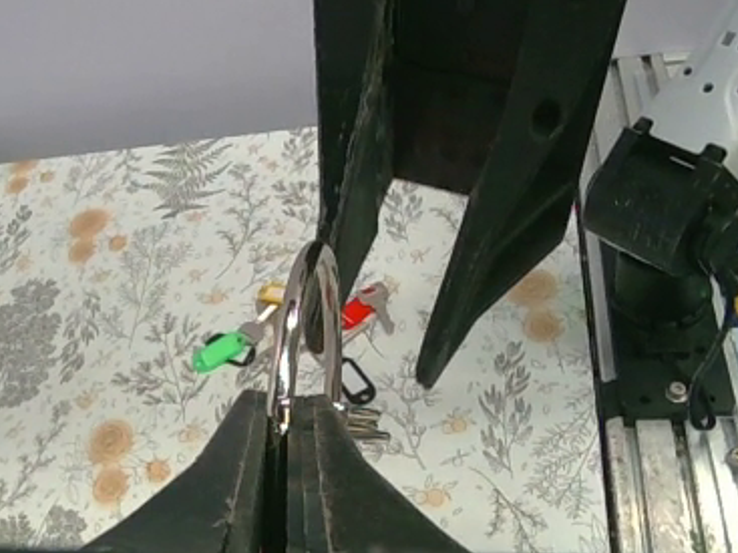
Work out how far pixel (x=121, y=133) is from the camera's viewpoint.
The camera is 91.7 cm from pixel (x=121, y=133).
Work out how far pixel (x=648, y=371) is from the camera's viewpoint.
The camera is 55.3 cm from pixel (x=648, y=371).
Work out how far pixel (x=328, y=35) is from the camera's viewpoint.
The camera is 21.8 cm from pixel (x=328, y=35).
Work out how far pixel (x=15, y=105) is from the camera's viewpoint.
The camera is 89.4 cm from pixel (x=15, y=105).
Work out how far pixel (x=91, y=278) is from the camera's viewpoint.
The camera is 73.5 cm from pixel (x=91, y=278).
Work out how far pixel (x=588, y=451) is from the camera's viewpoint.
The camera is 53.2 cm from pixel (x=588, y=451).
